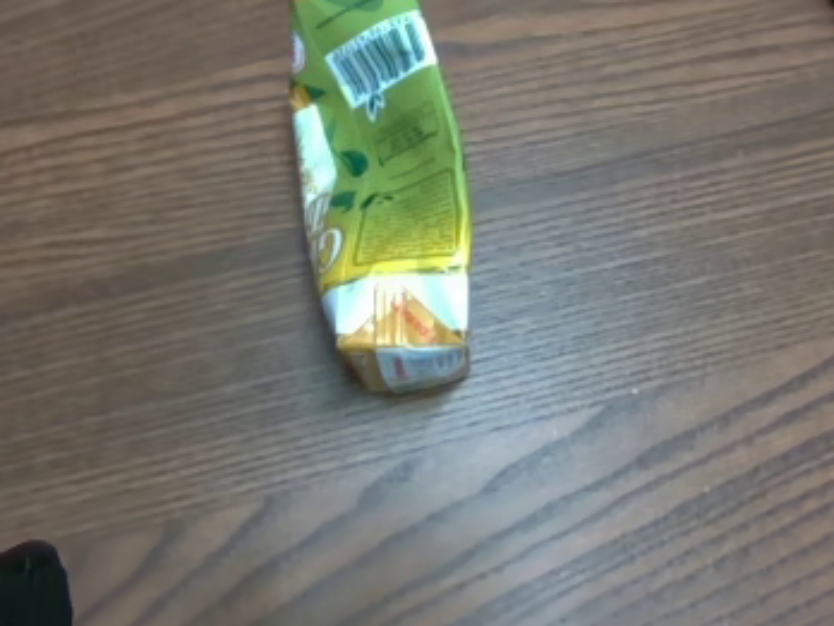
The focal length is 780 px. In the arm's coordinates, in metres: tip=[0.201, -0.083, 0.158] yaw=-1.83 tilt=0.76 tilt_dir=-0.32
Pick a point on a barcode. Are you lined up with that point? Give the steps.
Barcode: pixel (389, 53)
Spot straight below the gripper: (427, 568)
Gap right in the picture ≈ -0.016 m
Gap up in the picture ≈ 0.151 m
Picture right, in the arm's axes = (cos(yaw), sin(yaw)) = (cos(-1.83), sin(-1.83)) = (-0.256, -0.967)
Picture up, in the arm's axes = (-sin(yaw), cos(yaw)) = (0.967, -0.256)
Move = gap right × picture right + gap up × picture up = -0.016 × (-0.256, -0.967) + 0.151 × (0.967, -0.256) = (0.150, -0.023) m
New position = tip + move = (0.201, -0.083) + (0.150, -0.023) = (0.351, -0.106) m
Distance to move = √(0.150² + (-0.023)²) = 0.152 m
Lined up (within 0.02 m)? 0.152 ≥ 0.02, so no
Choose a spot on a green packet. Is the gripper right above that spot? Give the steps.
Green packet: pixel (377, 133)
Spot straight below the gripper: (427, 568)
Gap right in the picture ≈ -0.020 m
Gap up in the picture ≈ 0.128 m
Picture right, in the arm's axes = (cos(yaw), sin(yaw)) = (cos(-1.83), sin(-1.83)) = (-0.256, -0.967)
Picture up, in the arm's axes = (-sin(yaw), cos(yaw)) = (0.967, -0.256)
Move = gap right × picture right + gap up × picture up = -0.020 × (-0.256, -0.967) + 0.128 × (0.967, -0.256) = (0.129, -0.013) m
New position = tip + move = (0.201, -0.083) + (0.129, -0.013) = (0.330, -0.096) m
Distance to move = √(0.129² + (-0.013)²) = 0.130 m
Lined up (within 0.02 m)? 0.130 ≥ 0.02, so no
